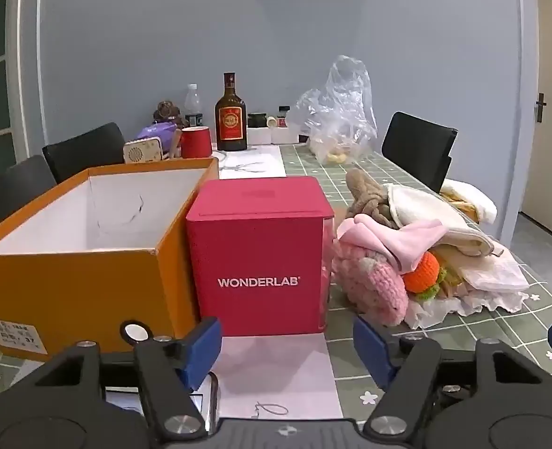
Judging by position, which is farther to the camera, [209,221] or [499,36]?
[499,36]

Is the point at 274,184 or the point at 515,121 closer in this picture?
the point at 274,184

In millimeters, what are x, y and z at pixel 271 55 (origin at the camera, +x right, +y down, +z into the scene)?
(-18, -593, 1142)

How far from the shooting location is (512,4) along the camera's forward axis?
41.75 inches

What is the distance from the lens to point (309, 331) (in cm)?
29.2

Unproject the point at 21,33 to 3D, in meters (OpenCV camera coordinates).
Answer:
(-1.031, -0.778, 0.982)

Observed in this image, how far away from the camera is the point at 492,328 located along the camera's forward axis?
0.280 meters

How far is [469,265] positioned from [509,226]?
1.546 metres

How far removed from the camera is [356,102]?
3.410ft

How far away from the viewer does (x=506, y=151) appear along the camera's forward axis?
4.390 feet

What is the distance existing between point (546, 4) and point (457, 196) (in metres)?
2.436

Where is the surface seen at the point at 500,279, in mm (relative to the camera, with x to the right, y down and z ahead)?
(213, 50, 284)

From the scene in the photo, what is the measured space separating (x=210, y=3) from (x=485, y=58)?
111.5cm

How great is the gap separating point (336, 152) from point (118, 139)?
0.696 meters

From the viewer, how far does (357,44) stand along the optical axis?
1.142m

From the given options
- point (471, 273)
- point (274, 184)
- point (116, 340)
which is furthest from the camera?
point (274, 184)

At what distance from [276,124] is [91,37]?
0.787 m

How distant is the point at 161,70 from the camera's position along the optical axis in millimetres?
1128

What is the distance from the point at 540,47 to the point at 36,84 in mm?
3378

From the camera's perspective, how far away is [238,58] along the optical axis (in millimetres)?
1137

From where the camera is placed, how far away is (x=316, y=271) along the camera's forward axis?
0.271 metres

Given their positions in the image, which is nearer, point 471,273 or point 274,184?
point 471,273

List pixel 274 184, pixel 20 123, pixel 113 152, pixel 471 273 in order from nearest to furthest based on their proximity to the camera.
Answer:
pixel 471 273, pixel 274 184, pixel 113 152, pixel 20 123
